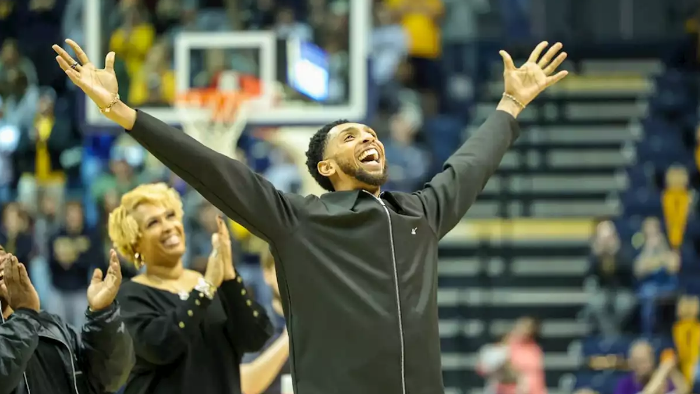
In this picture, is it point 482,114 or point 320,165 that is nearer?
point 320,165

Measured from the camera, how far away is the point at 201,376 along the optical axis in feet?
16.7

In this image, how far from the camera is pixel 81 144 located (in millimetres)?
14429

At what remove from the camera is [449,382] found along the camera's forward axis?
12.9m

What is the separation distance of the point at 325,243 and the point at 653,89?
473 inches

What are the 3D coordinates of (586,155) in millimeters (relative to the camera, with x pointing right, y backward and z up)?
(2921, -15327, 508)

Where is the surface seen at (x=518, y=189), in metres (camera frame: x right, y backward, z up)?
(2.01, -14.86, 0.09)

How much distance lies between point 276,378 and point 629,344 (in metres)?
6.12

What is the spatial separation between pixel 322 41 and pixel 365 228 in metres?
8.46

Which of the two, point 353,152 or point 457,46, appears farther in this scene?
point 457,46

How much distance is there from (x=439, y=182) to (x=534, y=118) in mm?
11337

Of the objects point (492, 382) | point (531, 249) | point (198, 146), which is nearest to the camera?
point (198, 146)

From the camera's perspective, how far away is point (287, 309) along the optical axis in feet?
13.7

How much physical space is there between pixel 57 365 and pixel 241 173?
1.15m

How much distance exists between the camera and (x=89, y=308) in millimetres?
4649

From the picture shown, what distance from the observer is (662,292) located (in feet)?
39.3

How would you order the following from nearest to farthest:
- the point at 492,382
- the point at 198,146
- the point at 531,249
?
the point at 198,146, the point at 492,382, the point at 531,249

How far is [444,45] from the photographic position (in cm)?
1581

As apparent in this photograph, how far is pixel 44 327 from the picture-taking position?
457 cm

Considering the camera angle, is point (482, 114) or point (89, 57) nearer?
point (89, 57)

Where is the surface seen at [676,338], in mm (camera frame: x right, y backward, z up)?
(3071, -11643, -1326)

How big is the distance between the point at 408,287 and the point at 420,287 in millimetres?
63

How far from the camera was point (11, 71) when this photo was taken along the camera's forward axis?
14888 millimetres
